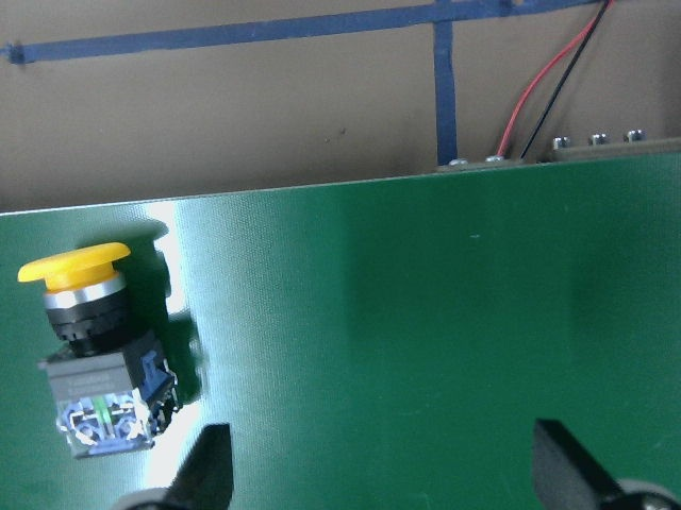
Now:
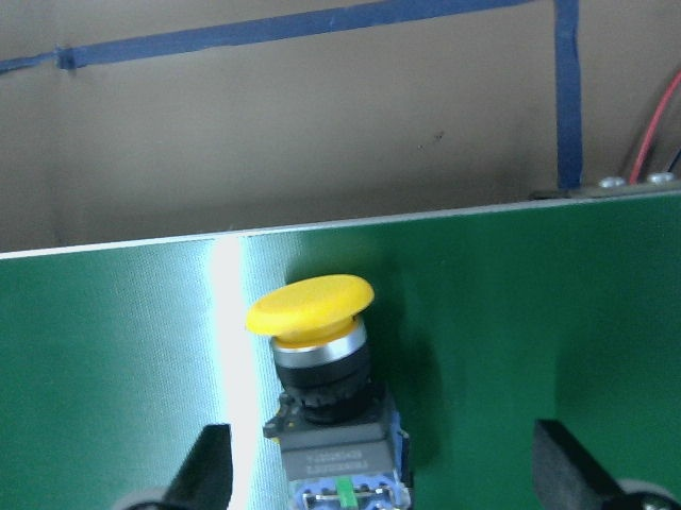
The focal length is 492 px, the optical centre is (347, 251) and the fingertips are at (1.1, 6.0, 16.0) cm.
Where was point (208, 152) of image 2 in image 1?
[143, 140]
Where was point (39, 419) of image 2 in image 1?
out of view
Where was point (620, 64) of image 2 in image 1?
[485, 77]
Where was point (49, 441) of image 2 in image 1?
out of view
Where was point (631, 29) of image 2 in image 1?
[493, 50]
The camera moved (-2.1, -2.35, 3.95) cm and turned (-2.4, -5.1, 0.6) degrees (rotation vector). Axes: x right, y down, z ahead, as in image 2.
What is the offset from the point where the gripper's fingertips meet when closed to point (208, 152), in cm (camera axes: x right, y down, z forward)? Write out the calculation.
Match in image 1: (143, 140)
Lens distortion: small
Without the rotation = (143, 140) rotated by (2.4, 5.1, -0.6) degrees = (190, 124)
Parallax in y = 124 - 152 = -28 px
Pixels from centre = 124 - 251 = -127 px
Depth = (focal length * move down - pixels from centre * move ahead) / parallax = (492 * (-2.35) - (-127) * 3.95) / (-28) = (-1156.2 - (-501.65)) / (-28) = -654.55 / (-28) = 23.4 cm
Right of the camera = (x - centre x) * depth / focal length = (208 - 347) * 23.4 / 492 = -6.6 cm
Down from the camera = (y - centre y) * depth / focal length = (152 - 251) * 23.4 / 492 = -4.7 cm
Offset = (right, down, depth) - fingertips = (-6.6, -4.7, 23.4) - (1.1, 6.0, 16.0) = (-7.7, -10.7, 7.4) cm
Is that point where the fingertips would close? no
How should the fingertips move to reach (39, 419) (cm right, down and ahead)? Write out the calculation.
Match in image 1: out of view, so can't triangulate
Depth by eye ~ 19.2 cm
Right of the camera = (x - centre x) * depth / focal length = (39 - 347) * 19.2 / 492 = -12.0 cm
Down from the camera = (y - centre y) * depth / focal length = (419 - 251) * 19.2 / 492 = 6.6 cm
Offset = (right, down, depth) - fingertips = (-12.0, 6.6, 19.2) - (1.1, 6.0, 16.0) = (-13.1, 0.6, 3.2) cm
Is that point where the fingertips would close? no
